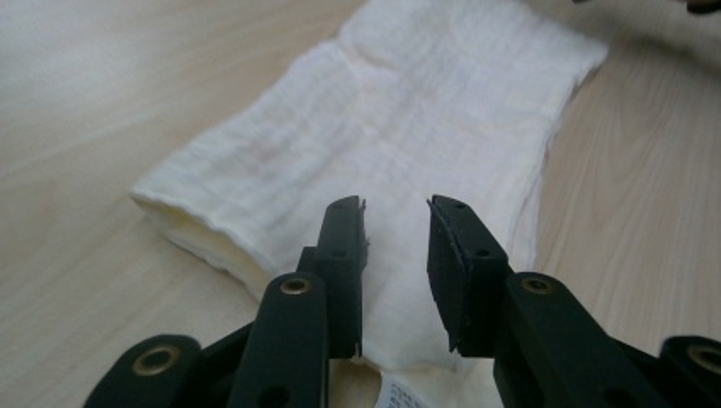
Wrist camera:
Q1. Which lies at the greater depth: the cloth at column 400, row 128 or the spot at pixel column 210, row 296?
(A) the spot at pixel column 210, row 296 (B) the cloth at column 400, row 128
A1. (B) the cloth at column 400, row 128

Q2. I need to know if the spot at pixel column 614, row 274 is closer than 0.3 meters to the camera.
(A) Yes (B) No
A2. (A) Yes

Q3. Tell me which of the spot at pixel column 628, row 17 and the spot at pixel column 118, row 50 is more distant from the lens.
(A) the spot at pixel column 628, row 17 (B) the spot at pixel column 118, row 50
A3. (A) the spot at pixel column 628, row 17

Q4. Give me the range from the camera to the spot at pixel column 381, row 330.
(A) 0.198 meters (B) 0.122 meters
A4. (B) 0.122 meters

